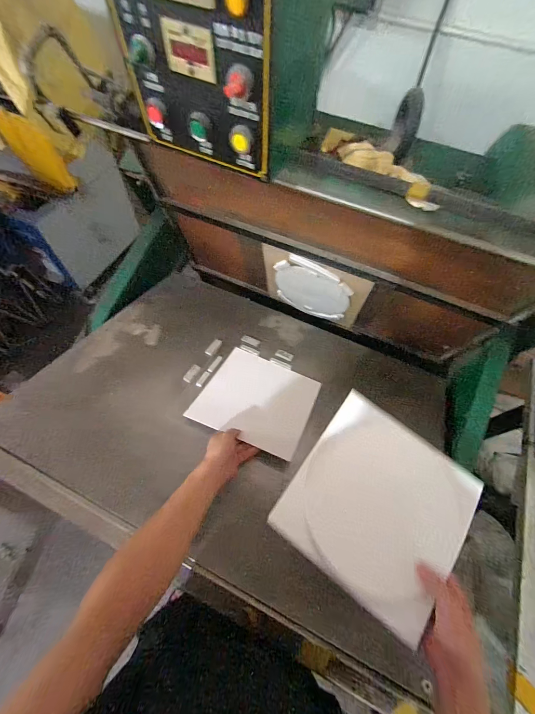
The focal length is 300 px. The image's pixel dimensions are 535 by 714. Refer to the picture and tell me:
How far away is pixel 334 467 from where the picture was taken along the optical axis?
49.1cm

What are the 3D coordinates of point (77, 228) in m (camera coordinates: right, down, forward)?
(-1.014, -0.684, 1.578)

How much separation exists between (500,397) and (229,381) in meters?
1.31

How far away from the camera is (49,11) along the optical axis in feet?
3.72

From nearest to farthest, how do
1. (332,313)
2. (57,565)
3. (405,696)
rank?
(405,696) → (332,313) → (57,565)

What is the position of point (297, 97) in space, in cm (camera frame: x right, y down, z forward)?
(5.3, -45.5, 52.0)

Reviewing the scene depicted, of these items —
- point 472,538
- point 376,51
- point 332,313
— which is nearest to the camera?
point 472,538

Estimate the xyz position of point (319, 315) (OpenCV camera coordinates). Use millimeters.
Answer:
(179, -145, 1026)

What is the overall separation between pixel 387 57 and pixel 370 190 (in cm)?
137.0

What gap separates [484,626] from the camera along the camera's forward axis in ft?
2.01

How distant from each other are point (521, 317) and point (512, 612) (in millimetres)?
623

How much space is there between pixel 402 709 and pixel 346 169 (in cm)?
90.4

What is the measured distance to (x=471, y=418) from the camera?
0.73 metres

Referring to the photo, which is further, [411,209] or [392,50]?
[392,50]

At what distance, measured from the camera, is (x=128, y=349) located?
0.81 metres

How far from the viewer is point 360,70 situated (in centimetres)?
143.3

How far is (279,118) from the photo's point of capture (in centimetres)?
52.9

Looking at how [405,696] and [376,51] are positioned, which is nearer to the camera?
[405,696]

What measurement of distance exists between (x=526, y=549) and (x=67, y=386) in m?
1.13

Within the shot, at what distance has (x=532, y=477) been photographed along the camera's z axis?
0.73 m

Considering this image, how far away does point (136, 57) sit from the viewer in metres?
0.33

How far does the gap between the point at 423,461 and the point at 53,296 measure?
6.452 feet

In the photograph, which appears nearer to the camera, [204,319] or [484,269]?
[484,269]
